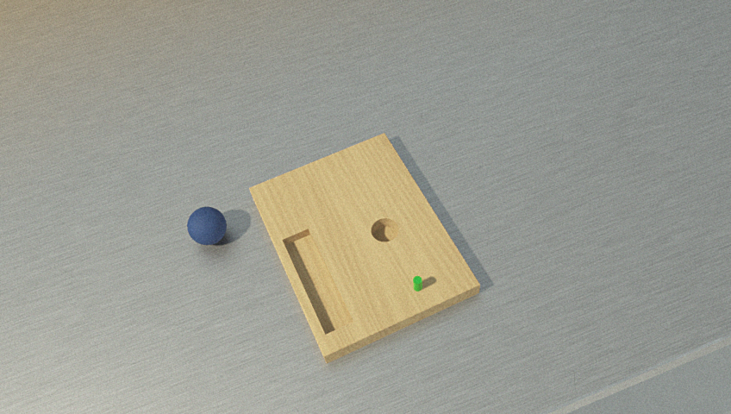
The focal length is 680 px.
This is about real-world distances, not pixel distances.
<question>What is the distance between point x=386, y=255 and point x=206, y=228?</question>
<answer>Around 16.2 centimetres.</answer>
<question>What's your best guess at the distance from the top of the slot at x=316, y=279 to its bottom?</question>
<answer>Around 1.1 centimetres.</answer>
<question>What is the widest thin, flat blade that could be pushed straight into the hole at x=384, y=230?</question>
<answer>Around 2.5 centimetres.</answer>
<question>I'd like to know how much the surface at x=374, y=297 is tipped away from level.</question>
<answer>Around 0 deg.</answer>
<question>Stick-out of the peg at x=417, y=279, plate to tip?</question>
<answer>Around 1.4 centimetres.</answer>
